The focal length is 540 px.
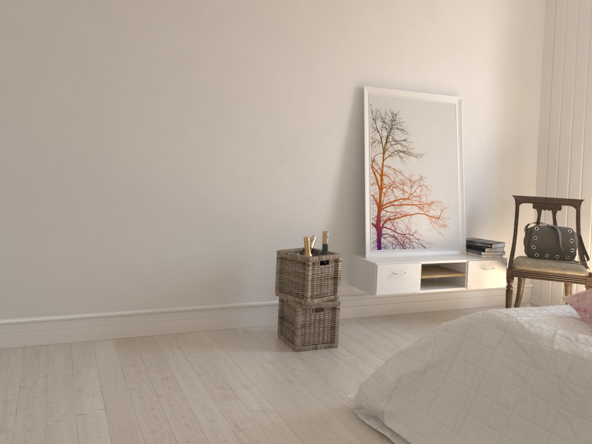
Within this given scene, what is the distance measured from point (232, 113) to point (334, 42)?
34.4 inches

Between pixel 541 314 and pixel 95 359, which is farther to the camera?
pixel 95 359

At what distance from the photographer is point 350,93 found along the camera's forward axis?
3.60 m

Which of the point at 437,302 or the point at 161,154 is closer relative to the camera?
the point at 161,154

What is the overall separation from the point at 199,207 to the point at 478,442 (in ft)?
6.58

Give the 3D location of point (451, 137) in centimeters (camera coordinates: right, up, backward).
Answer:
(115, 62, -392)

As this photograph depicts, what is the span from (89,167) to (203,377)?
4.30ft

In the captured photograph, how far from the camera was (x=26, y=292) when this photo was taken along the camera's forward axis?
293 centimetres

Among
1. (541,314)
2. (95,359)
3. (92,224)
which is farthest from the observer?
(92,224)

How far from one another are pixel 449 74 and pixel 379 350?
82.4 inches

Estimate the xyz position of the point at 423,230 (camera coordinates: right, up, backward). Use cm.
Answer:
(90, -6, -381)

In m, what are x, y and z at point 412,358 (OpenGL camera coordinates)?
(0.49, -0.57, -2.31)

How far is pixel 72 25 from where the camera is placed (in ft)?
9.33

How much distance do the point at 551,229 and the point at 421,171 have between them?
0.93 metres

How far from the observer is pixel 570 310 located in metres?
2.27

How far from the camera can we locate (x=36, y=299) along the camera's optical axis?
9.71 feet

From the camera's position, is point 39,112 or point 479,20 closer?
point 39,112

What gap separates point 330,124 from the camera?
11.7 ft

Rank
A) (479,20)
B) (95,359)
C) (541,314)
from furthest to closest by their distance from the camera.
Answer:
1. (479,20)
2. (95,359)
3. (541,314)

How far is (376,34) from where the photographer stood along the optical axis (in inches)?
143

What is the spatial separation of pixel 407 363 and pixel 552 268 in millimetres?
1741

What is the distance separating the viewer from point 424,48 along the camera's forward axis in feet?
12.5

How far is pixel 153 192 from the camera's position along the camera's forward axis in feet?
10.3
